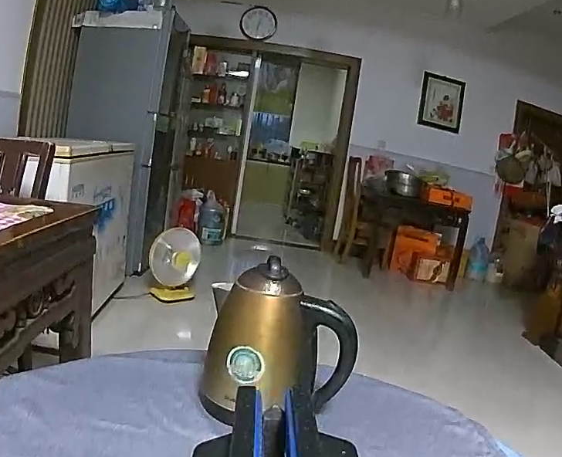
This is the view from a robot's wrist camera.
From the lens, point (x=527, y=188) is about 4.76 m away.
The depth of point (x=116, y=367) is 0.72 m.
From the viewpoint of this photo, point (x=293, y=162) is 5.01 m away.
